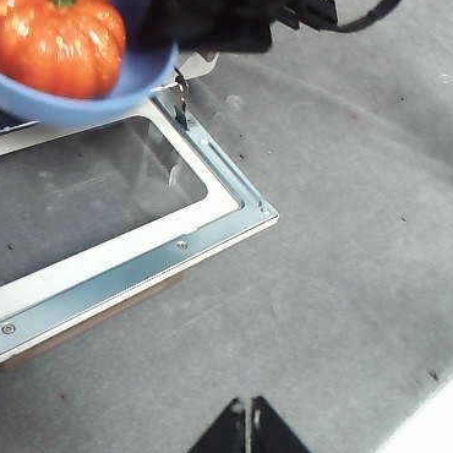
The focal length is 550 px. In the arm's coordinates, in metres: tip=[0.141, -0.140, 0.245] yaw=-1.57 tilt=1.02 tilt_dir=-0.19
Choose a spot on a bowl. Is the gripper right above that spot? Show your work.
Bowl: at (146, 69)
Going straight down, the gripper lands: below the picture
Gap right in the picture ≈ -0.037 m
Gap up in the picture ≈ 0.264 m
Picture right, in the arm's axes = (cos(yaw), sin(yaw)) = (cos(-1.57), sin(-1.57)) = (0.001, -1.000)
Picture up, in the arm's axes = (-sin(yaw), cos(yaw)) = (1.000, 0.001)
Move = gap right × picture right + gap up × picture up = -0.037 × (0.001, -1.000) + 0.264 × (1.000, 0.001) = (0.264, 0.037) m
New position = tip + move = (0.141, -0.140) + (0.264, 0.037) = (0.405, -0.103) m
Length of the move = √(0.264² + 0.037²) = 0.267 m
Lined up (within 0.02 m)? 0.267 ≥ 0.02, so no
